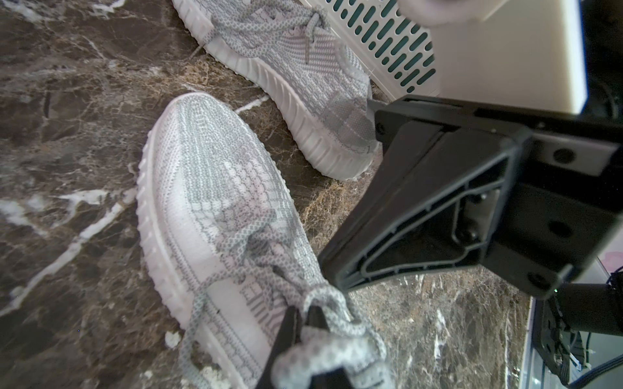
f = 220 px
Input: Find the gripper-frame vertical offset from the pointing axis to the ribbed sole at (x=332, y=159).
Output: 2.8 centimetres up
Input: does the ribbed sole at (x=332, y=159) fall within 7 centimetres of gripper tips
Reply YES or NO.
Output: NO
